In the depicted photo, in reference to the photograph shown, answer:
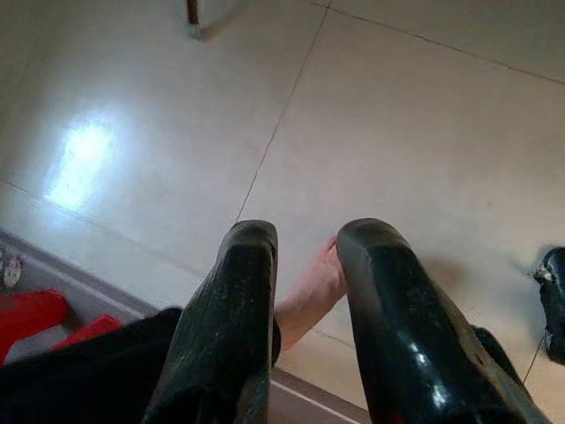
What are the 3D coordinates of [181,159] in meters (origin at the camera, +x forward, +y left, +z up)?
(0.700, 0.205, 0.101)

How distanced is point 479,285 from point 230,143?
51.6 cm

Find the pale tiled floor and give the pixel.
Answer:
(423, 114)

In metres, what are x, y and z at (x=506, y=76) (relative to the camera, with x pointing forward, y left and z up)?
(0.613, -0.382, 0.233)

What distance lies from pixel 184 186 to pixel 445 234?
19.35 inches

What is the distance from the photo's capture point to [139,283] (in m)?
0.705

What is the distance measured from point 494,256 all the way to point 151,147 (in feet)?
2.197

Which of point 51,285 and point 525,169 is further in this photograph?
point 51,285

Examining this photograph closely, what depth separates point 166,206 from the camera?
0.702 metres

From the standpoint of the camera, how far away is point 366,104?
2.125ft

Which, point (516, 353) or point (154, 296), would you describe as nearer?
point (516, 353)

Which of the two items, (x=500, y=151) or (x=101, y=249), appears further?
(x=101, y=249)

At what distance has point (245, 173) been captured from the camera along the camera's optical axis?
679 millimetres

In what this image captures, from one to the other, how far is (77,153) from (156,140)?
0.188 metres

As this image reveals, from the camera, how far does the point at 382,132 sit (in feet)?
2.104

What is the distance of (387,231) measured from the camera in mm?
84

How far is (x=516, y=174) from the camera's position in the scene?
607 mm

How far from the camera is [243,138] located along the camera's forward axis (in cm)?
68.1
